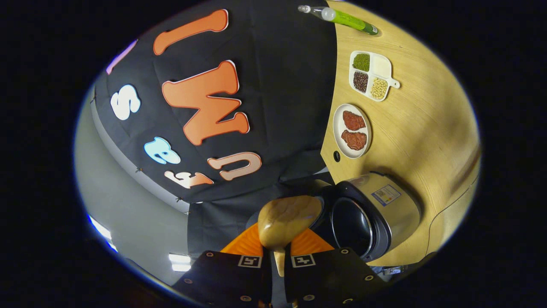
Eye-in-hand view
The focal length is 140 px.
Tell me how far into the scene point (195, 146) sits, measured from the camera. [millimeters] about 633 millimetres
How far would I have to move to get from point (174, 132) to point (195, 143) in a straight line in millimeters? about 128 millimetres
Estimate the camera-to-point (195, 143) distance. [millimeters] about 612 millimetres
